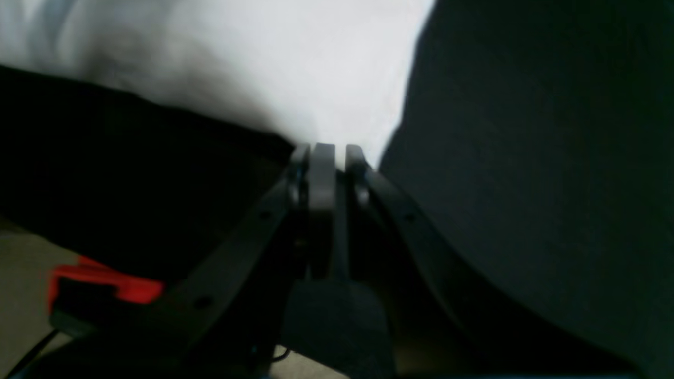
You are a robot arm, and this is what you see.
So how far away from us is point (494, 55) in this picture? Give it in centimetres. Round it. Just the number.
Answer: 18
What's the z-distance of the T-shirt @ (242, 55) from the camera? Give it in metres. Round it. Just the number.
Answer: 0.16
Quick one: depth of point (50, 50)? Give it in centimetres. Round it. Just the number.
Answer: 17
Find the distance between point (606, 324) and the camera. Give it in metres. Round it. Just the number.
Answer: 0.19
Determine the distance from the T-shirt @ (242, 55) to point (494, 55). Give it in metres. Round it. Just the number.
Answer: 0.14
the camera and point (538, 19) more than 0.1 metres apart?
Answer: Yes.
